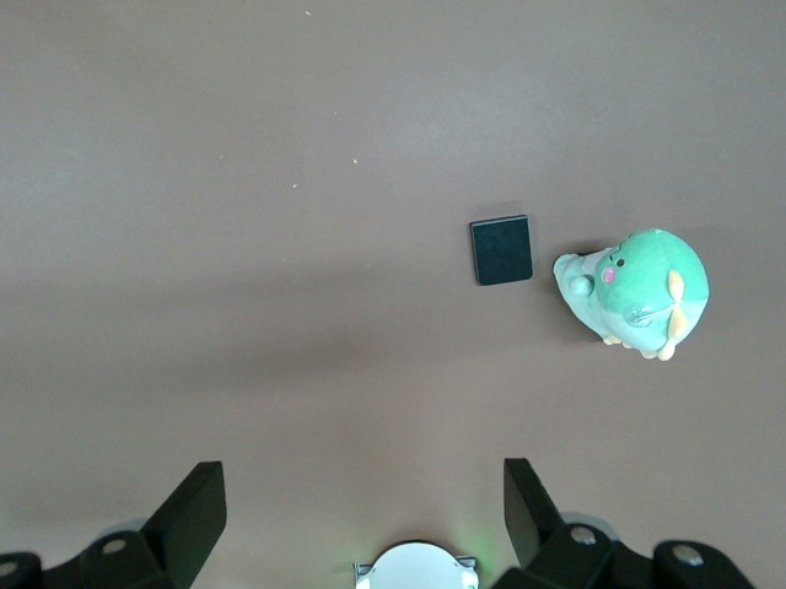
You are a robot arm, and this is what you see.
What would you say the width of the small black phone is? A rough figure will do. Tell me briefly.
Something like 3 in.
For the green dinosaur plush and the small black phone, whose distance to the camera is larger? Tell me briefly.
The small black phone is further away.
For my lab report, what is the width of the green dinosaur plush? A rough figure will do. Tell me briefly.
6 in or so.
